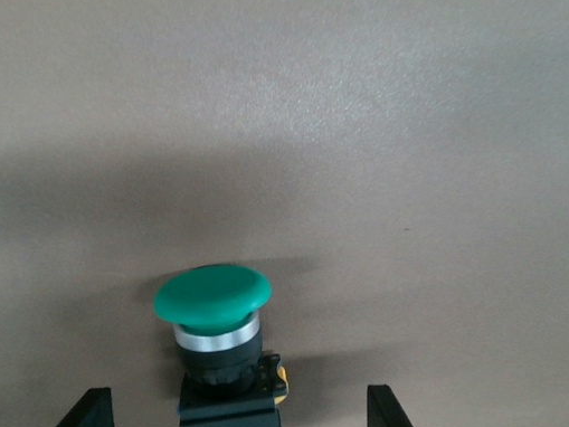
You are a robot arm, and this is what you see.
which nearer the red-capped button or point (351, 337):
not in view
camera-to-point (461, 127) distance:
163 millimeters
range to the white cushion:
can't see any white cushion
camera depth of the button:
145 millimeters
